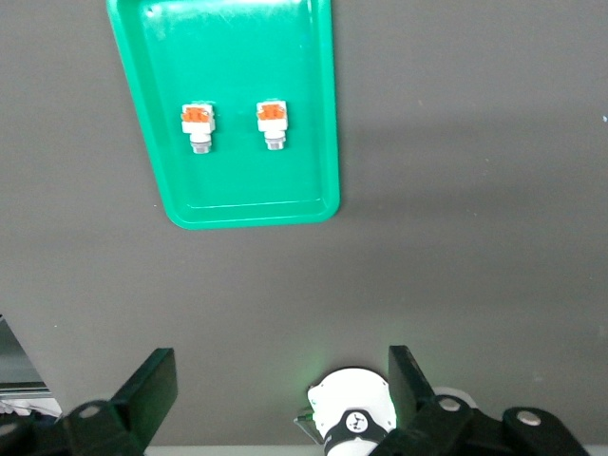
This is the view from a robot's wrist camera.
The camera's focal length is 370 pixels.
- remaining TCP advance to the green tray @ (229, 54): 34.1 centimeters
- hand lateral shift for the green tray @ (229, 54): 9.2 centimeters left
